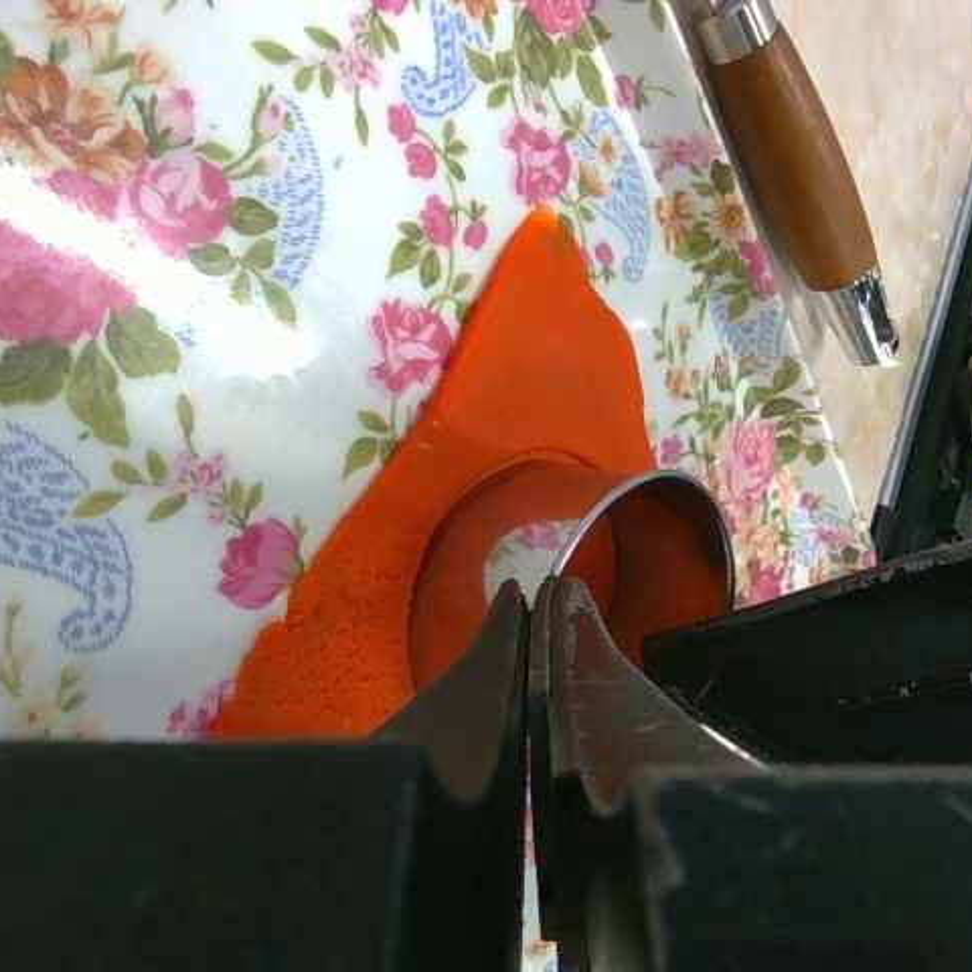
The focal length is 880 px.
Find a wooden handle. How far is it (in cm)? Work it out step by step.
Position in the image: (790, 156)
Edges: (747, 57), (845, 284)
Size in the image = √((845 − 747)² + (284 − 57)²) = 247 px
True size ≈ 7.3 cm
Distance from the camera = focal length × true size ÷ size in the image = 880 × 7.3 ÷ 247 = 26.0 cm
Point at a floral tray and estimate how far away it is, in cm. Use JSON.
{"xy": [92, 233], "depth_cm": 12.5}
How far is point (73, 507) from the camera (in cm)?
12.8
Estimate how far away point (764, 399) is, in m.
0.272
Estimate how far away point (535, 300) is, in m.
0.191
